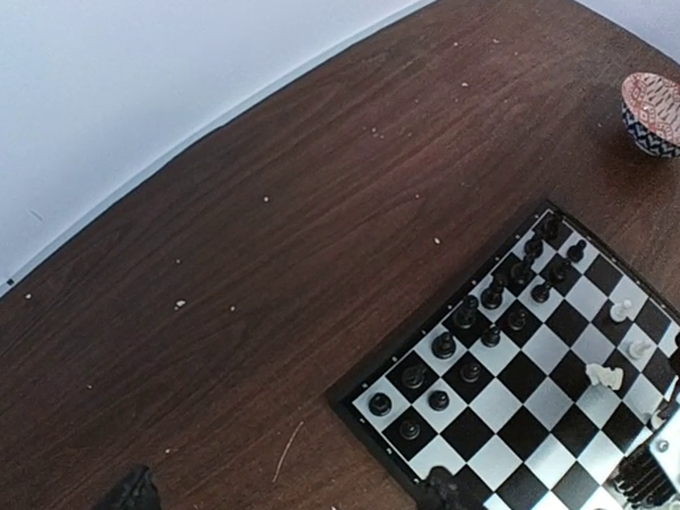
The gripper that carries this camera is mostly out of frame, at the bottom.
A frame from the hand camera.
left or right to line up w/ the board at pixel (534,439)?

Right

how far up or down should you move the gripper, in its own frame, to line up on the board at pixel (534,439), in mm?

153 millimeters down

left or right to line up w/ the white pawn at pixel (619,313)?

Right

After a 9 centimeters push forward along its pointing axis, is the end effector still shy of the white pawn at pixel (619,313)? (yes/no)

Yes

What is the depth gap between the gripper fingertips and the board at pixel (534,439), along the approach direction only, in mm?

Approx. 141 millimeters

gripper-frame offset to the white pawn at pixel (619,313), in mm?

280 millimeters right, then 77 millimeters down, then 195 millimeters forward

